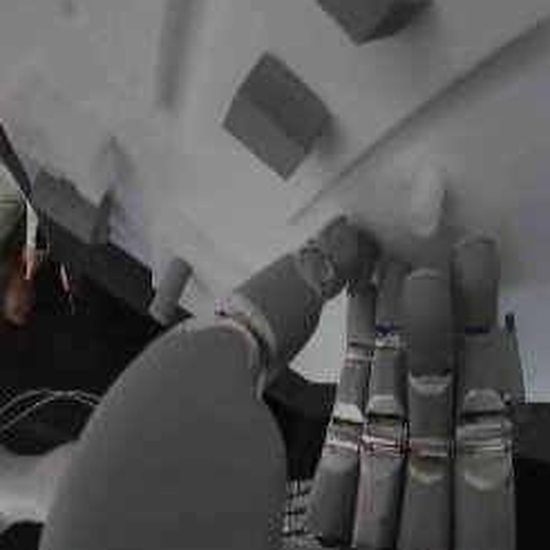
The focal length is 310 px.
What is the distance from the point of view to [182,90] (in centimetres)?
10.9

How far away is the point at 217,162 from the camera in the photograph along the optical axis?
0.124 meters

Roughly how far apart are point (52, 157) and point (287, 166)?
17.9 cm

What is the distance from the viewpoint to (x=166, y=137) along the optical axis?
134mm

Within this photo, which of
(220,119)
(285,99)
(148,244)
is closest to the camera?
(285,99)

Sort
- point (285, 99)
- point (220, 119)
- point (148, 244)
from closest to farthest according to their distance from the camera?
point (285, 99)
point (220, 119)
point (148, 244)

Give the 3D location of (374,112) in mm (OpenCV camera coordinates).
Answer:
(25, -35, 75)

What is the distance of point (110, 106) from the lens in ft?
0.419

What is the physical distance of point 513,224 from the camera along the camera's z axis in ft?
0.264

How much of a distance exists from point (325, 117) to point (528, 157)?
56 millimetres

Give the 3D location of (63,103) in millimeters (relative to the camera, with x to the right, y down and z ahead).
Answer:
(-110, -79, 136)

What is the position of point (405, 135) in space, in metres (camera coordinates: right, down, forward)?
(0.037, -0.034, 0.082)

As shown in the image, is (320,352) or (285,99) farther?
(320,352)

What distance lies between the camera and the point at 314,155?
0.096 m

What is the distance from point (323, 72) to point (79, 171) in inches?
5.24

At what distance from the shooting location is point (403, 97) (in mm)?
67

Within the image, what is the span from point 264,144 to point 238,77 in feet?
0.076

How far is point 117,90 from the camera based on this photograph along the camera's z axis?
0.384 ft

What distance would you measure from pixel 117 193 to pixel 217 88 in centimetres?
14.5

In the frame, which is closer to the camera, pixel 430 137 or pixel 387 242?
pixel 430 137

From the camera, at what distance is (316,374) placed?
0.334m

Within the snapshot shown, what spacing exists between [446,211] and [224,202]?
9.8 centimetres

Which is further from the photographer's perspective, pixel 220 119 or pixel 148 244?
pixel 148 244
